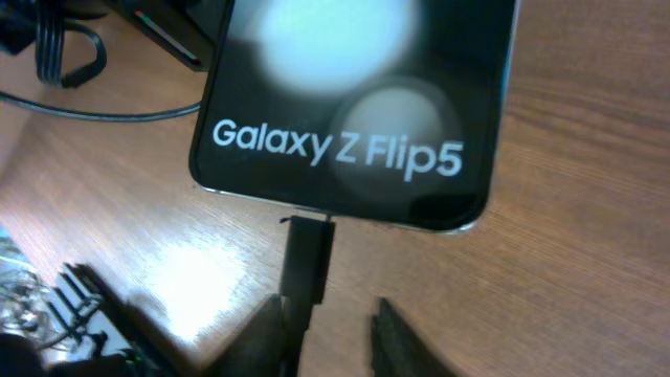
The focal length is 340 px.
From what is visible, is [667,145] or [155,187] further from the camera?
[155,187]

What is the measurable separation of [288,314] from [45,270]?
56.9 cm

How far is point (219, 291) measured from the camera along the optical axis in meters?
0.332

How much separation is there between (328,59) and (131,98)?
51.7 cm

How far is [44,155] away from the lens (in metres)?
0.573

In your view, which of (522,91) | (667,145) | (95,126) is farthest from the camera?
(95,126)

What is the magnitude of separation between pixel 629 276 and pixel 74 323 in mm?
503

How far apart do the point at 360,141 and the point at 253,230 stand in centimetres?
27.7

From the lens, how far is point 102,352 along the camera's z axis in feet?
1.117

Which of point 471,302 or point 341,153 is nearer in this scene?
point 341,153

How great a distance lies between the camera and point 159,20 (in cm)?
11.6

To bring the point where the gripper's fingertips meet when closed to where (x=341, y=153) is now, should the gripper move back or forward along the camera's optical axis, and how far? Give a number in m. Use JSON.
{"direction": "back", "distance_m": 0.020}

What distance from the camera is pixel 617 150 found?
0.219 meters

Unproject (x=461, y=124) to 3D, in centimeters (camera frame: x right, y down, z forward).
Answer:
(2.6, -1.3, 6.8)

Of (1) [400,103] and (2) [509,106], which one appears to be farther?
(2) [509,106]

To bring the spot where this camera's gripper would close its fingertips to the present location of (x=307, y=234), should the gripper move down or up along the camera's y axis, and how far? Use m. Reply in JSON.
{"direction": "up", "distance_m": 0.024}

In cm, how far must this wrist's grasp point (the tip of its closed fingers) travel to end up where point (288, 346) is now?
1.8

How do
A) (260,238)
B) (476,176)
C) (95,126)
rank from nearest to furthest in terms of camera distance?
(476,176), (260,238), (95,126)

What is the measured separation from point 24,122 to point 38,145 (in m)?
0.095

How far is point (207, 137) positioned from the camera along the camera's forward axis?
0.085 metres

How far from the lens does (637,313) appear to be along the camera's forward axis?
0.195 m

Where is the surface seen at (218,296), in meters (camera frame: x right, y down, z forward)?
(-0.111, 0.107, 0.331)

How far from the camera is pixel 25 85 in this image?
0.618 metres

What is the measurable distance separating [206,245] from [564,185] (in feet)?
1.053

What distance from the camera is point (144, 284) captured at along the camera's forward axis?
381 millimetres

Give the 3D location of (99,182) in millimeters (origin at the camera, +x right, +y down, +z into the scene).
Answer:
(-327, -6, 474)

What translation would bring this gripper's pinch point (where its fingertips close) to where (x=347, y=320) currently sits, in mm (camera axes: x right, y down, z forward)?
(12, 71, 174)
